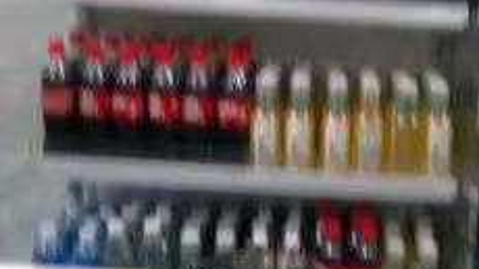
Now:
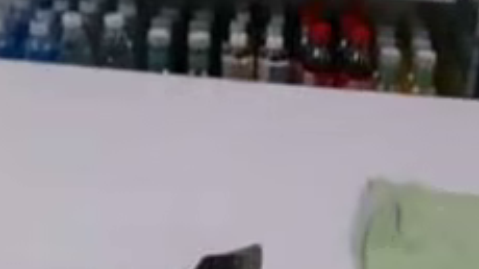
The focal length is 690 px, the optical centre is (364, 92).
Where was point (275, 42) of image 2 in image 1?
[293, 240]
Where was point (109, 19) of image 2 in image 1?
[148, 224]
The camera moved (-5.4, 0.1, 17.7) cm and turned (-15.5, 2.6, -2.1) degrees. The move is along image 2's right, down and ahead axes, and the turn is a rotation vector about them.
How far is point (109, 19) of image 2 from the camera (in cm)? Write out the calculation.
Match in image 1: (148, 224)
Lens distortion: small
Corrected for the turn = (148, 224) rotated by (15.5, -2.6, 2.1) degrees = (115, 28)
Parallax in y = 28 − 19 = 9 px, too small to triangulate
Depth by eye ≈ 125.6 cm
